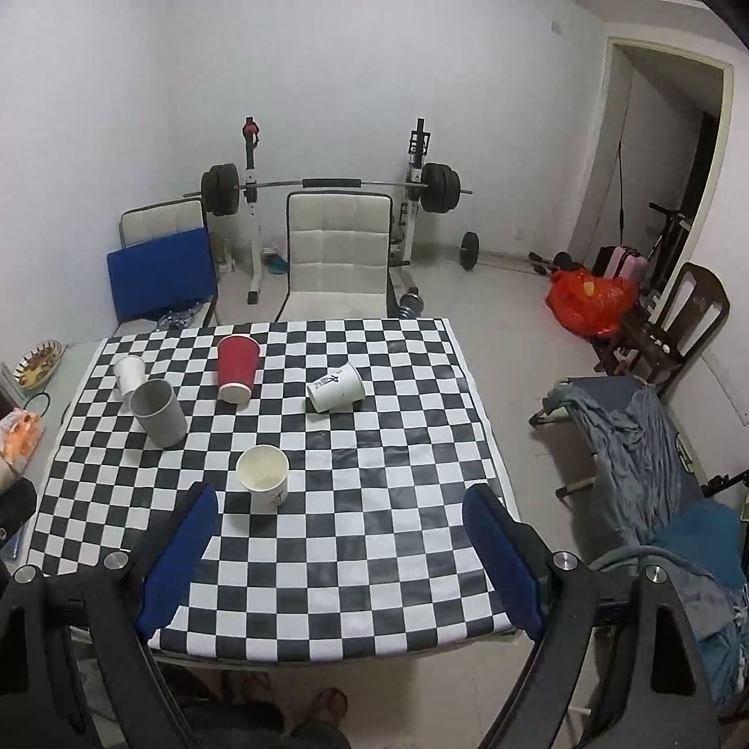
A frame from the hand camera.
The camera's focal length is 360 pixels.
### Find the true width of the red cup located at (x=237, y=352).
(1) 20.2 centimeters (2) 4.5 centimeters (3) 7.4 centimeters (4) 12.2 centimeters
3

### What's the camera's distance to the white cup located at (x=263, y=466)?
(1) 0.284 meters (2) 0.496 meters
2

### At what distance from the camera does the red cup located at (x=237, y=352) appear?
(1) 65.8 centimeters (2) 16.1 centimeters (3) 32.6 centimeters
1

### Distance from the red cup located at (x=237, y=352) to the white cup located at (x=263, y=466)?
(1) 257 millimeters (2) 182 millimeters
1

